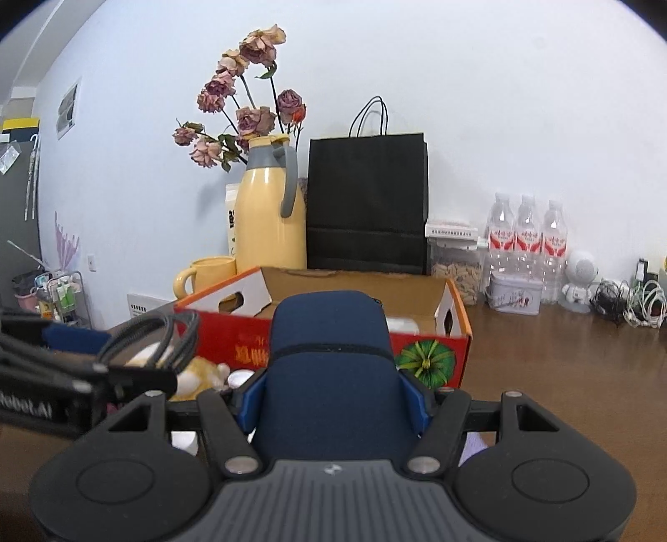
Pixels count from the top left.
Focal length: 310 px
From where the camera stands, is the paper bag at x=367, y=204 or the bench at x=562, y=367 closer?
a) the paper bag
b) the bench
b
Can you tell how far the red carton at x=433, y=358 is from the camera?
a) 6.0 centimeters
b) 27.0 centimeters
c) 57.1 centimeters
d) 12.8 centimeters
b
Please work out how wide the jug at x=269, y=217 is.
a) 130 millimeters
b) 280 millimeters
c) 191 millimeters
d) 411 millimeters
a
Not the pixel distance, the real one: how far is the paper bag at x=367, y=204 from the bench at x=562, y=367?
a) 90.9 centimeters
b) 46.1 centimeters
b
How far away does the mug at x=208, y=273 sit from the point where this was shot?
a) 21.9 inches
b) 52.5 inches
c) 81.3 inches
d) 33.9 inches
a
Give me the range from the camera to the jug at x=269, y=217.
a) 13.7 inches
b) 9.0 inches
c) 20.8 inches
c
